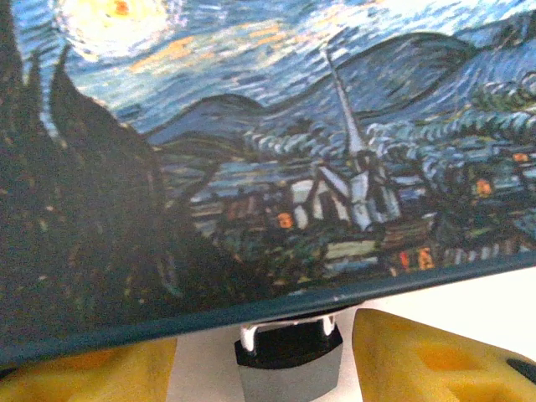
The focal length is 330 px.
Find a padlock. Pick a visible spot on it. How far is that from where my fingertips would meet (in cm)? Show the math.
Where the fingertips would meet: pixel (265, 324), depth: about 9.4 cm
Padlock: pixel (289, 368), depth: about 8.3 cm
Forward = object depth - fingertip depth = 8.3 - 9.4 = -1.1 cm
Right of the fingertips: about 0.6 cm
Down from the fingertips: about 0.8 cm
Straight-line distance = sqrt(forward^2 + right^2 + down^2) = sqrt((-1.1)^2 + 0.6^2 + 0.8^2) = 1.5 cm
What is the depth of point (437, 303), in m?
0.126
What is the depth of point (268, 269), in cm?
5.3
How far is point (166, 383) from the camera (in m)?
0.086
